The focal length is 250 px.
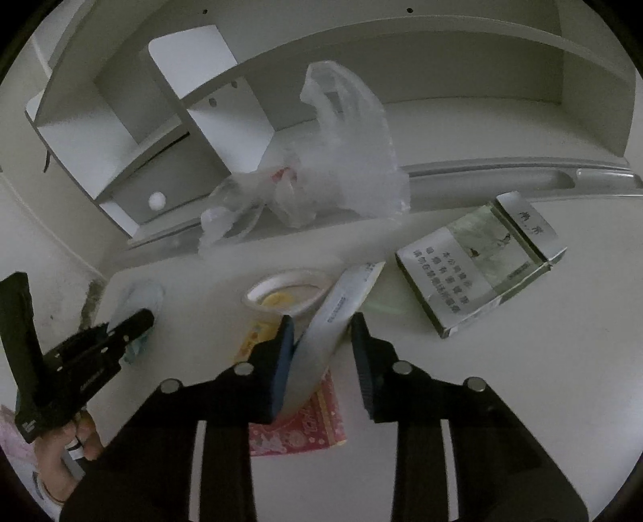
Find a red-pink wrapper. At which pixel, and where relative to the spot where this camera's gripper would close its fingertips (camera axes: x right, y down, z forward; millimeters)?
[309,425], offset (-6, 35, -37)

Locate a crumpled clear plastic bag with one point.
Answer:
(345,160)

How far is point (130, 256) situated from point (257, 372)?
0.344 metres

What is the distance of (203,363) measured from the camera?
5.71 inches

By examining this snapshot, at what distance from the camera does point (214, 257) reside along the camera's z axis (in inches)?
7.96

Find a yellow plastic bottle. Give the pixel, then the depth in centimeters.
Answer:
[281,299], 14.5 centimeters

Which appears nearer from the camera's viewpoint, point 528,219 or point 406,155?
point 528,219

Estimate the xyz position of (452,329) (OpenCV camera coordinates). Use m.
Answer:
(0.063, 0.031, 0.103)

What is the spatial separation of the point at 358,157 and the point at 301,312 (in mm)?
89

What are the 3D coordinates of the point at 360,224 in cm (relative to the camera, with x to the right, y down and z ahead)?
(2.7, -2.7, 16.5)

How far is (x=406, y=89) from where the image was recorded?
0.803 ft

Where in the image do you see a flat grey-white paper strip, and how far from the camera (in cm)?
(354, 289), 12.6 cm

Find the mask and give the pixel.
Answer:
(140, 295)

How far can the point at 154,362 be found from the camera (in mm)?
160

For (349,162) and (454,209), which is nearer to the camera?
(349,162)

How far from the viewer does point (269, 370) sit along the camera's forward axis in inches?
3.08

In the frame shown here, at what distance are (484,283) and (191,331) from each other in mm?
195

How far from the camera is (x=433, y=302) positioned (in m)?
0.110

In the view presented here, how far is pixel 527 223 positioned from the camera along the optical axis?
0.353 ft

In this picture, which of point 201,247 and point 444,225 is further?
point 201,247

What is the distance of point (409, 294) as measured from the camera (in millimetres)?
126

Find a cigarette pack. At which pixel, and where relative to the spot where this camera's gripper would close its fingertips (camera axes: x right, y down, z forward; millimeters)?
(482, 273), offset (82, -32, -22)

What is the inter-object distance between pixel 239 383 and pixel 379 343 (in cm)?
5.5
